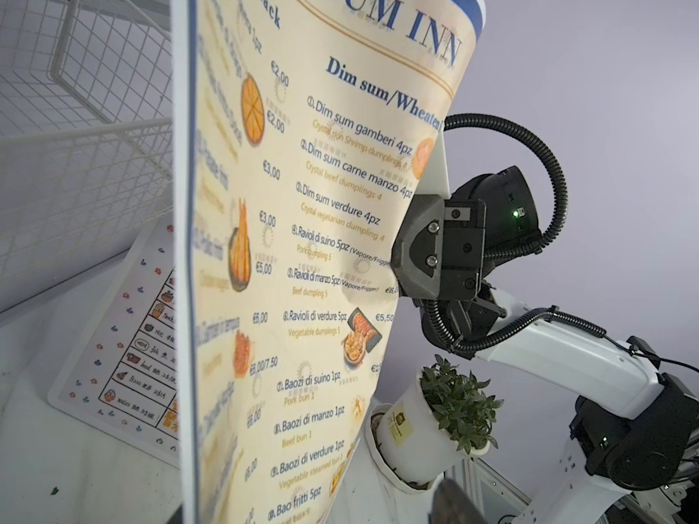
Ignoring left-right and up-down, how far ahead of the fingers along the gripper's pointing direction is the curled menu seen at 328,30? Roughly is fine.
11 cm
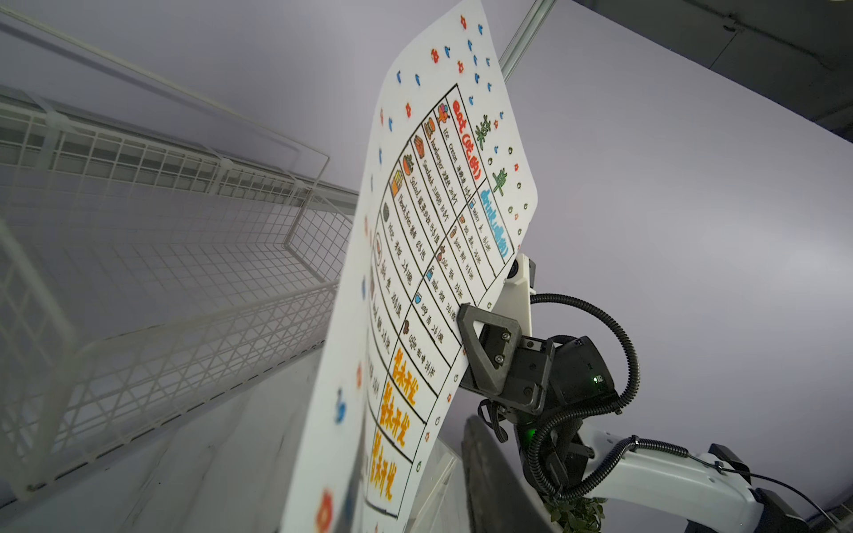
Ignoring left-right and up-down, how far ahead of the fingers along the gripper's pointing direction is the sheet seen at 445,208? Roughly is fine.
13 cm
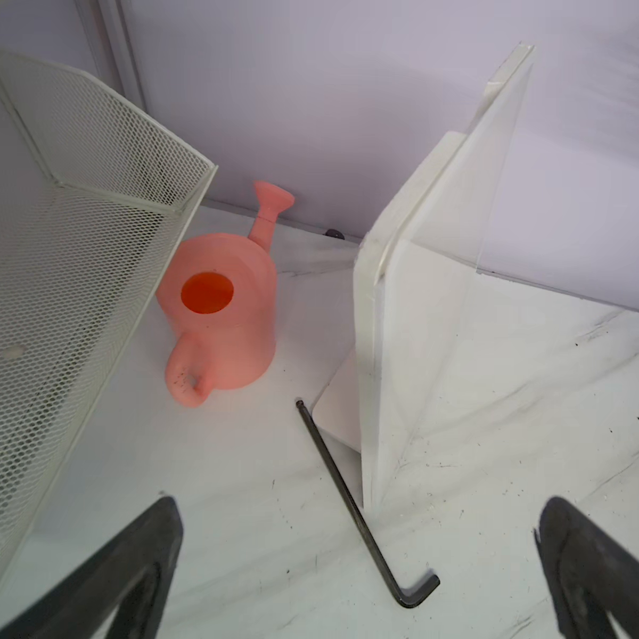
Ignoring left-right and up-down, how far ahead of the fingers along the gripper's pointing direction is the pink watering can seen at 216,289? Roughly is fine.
22 cm
